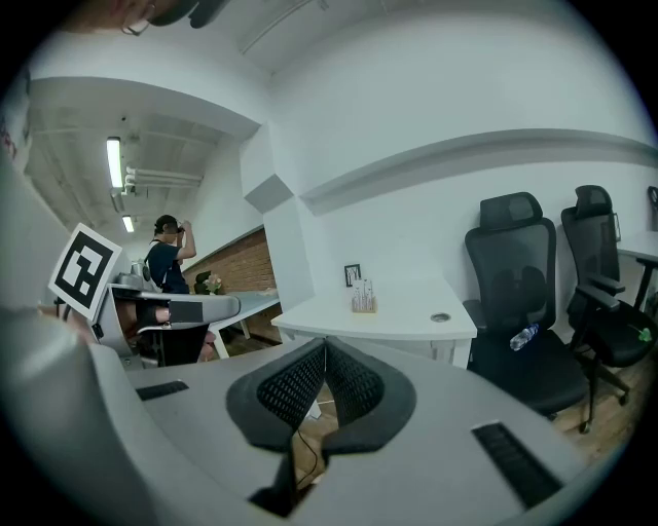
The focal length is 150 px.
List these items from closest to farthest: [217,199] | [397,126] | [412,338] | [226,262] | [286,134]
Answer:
1. [412,338]
2. [397,126]
3. [286,134]
4. [217,199]
5. [226,262]

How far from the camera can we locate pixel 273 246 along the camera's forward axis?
4.007 ft

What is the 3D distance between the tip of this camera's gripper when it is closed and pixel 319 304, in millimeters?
758

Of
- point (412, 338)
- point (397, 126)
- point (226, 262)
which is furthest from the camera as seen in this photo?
point (226, 262)

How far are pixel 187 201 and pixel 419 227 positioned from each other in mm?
4270

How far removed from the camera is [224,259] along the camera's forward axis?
84.52 inches

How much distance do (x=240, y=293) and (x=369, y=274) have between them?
1.705m

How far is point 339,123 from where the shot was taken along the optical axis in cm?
81.6

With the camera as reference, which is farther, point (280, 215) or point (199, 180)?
point (199, 180)

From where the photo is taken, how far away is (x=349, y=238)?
1.080 m

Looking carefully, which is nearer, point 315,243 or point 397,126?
point 397,126

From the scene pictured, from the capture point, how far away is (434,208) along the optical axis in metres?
0.772

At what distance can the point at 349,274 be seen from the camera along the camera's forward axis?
3.575 ft

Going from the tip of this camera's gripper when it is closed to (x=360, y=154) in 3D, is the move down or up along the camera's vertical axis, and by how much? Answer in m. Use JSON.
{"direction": "up", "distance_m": 0.677}

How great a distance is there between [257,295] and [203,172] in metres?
2.509

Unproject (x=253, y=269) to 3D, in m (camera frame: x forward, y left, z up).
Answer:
(1.769, 0.888, -0.099)

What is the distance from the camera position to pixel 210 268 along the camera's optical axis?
8.287 feet

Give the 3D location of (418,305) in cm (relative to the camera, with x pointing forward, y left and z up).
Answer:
(55.2, -36.4, -17.6)

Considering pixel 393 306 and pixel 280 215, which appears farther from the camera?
pixel 280 215

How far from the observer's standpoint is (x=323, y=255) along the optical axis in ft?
3.938

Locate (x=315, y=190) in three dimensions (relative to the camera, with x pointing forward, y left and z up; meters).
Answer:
(1.024, 0.084, 0.494)

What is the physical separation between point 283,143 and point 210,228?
1.838 meters

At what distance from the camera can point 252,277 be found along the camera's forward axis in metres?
1.804

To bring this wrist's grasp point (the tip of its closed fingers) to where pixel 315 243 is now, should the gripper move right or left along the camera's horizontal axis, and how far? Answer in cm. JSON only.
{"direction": "left", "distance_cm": 8.2}

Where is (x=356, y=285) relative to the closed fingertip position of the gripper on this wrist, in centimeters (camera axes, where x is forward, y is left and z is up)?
(54.4, -13.1, -4.8)

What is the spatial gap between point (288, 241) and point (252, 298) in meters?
0.772

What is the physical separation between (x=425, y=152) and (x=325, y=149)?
24.14 inches
